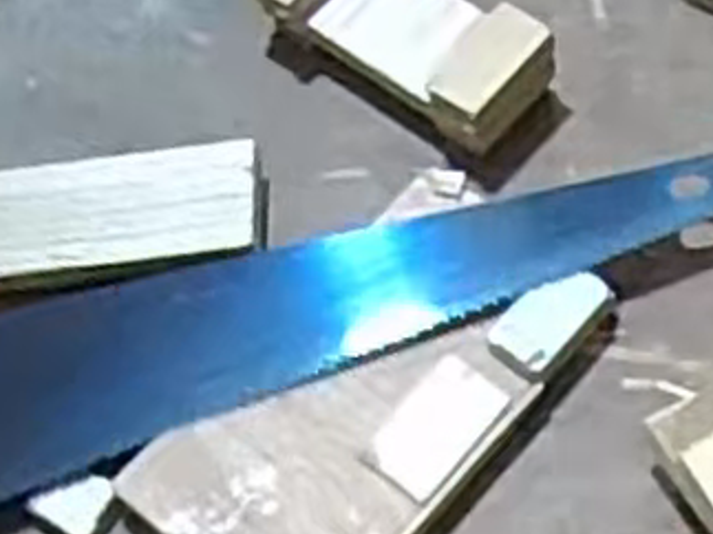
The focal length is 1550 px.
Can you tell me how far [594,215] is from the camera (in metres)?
0.747

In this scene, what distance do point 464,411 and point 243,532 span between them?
0.111 metres

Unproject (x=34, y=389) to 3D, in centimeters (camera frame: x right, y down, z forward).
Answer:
(-15.0, 5.7, 73.7)

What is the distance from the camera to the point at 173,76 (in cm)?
83.7

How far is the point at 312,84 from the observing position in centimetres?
83.0

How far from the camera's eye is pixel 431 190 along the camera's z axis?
76.5 cm

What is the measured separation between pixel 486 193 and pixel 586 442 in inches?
5.62

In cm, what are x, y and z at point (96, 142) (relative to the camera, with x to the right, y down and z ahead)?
(-13.7, -6.6, 82.3)

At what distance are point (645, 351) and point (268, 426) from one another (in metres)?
0.179

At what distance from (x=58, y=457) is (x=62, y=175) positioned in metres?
0.150

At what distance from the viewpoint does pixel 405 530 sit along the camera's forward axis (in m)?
0.682

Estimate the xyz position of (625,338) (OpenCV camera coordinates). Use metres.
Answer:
(0.128, 0.034, 0.733)

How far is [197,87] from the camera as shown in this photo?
832 millimetres

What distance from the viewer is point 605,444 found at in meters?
0.702

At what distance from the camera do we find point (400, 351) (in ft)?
2.380

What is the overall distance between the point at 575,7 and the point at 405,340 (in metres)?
0.227

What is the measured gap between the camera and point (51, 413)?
73.3 cm
